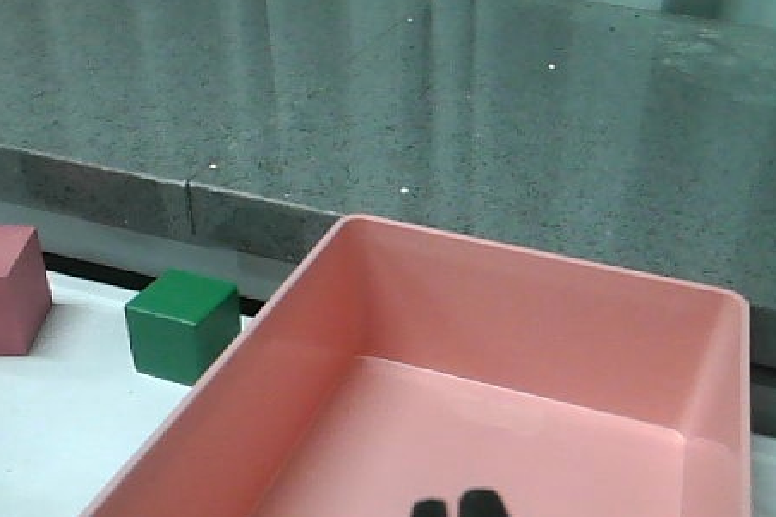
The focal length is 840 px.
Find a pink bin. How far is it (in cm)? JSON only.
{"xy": [424, 364], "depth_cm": 53.3}
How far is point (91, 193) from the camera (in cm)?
54.9
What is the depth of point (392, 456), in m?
0.47
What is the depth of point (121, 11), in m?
0.81
